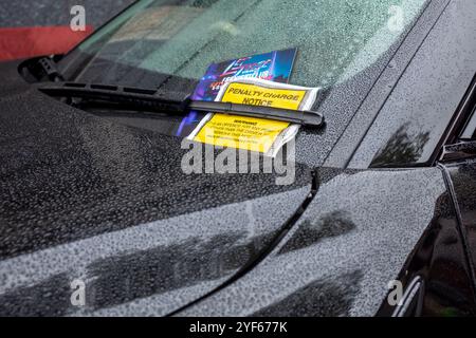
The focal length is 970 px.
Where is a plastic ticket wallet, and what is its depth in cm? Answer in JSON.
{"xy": [253, 126], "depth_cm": 153.8}
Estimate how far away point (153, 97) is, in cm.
165.5
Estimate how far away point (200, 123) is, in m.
1.583
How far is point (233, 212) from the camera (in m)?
1.346
